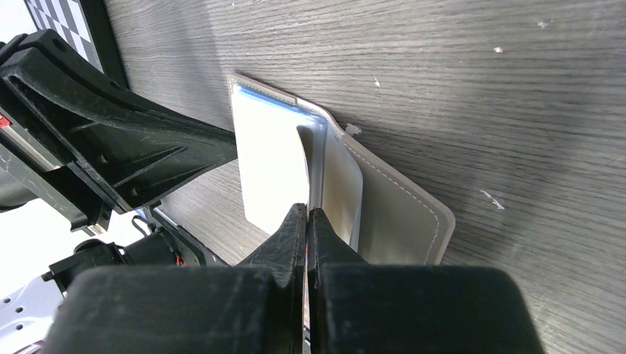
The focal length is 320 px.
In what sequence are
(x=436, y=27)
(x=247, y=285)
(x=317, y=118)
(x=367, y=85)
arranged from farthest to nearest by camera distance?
1. (x=317, y=118)
2. (x=367, y=85)
3. (x=436, y=27)
4. (x=247, y=285)

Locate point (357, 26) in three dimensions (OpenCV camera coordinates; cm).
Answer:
(1.7, -6.0, 12.5)

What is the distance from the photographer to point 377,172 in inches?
5.65

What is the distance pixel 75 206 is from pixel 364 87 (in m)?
0.170

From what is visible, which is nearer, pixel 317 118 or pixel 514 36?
pixel 514 36

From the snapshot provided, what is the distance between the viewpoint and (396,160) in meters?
0.138

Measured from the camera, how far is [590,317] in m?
0.107

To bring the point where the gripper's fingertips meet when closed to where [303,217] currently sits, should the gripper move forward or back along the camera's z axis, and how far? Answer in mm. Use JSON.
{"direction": "back", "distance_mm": 23}

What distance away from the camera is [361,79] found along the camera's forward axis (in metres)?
0.134

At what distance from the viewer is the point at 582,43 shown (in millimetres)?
82

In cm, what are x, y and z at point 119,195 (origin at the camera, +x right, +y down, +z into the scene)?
(-11.9, 1.1, 19.3)

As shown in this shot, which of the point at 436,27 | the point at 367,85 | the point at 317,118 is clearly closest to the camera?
the point at 436,27

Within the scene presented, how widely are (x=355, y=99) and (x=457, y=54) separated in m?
0.047

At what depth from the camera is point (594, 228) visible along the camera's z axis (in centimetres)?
9.6

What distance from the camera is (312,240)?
0.101 m

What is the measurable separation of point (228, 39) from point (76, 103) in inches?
3.42

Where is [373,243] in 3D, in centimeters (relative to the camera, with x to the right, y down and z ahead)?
(3.0, 3.3, 16.1)

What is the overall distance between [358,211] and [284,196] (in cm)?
5.6

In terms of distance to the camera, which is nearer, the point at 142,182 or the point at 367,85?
the point at 367,85

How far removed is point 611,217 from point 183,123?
0.669 feet

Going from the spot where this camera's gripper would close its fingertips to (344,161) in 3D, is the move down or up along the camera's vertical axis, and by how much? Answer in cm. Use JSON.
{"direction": "up", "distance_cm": 2.5}

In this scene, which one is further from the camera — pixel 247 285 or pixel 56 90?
pixel 56 90

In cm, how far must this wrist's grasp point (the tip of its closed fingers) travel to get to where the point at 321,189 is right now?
2.3

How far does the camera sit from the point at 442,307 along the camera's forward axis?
0.032 m

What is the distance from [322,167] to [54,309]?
0.390m

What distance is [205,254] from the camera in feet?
1.329

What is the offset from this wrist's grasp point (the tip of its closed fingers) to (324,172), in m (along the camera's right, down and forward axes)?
(0.008, -0.020, 0.016)
